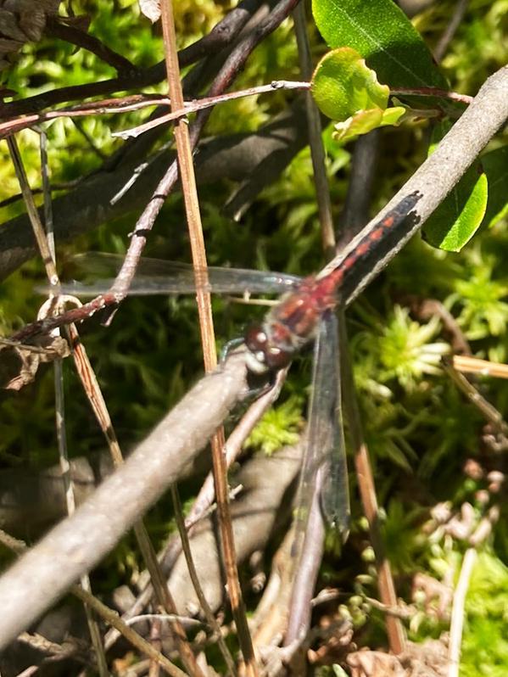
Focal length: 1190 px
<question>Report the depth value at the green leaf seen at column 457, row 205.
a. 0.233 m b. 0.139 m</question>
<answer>b</answer>
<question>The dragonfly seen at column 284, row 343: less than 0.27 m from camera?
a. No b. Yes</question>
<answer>b</answer>
